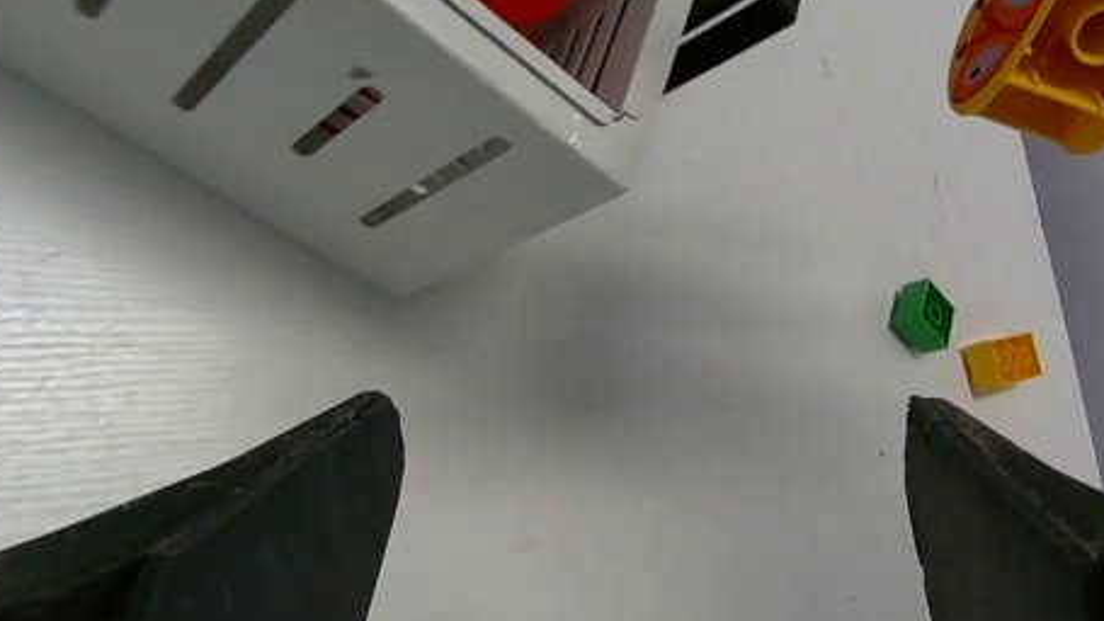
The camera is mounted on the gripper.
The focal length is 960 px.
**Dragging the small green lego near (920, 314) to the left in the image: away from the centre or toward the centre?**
toward the centre

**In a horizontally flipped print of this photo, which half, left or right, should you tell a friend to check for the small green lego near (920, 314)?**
left

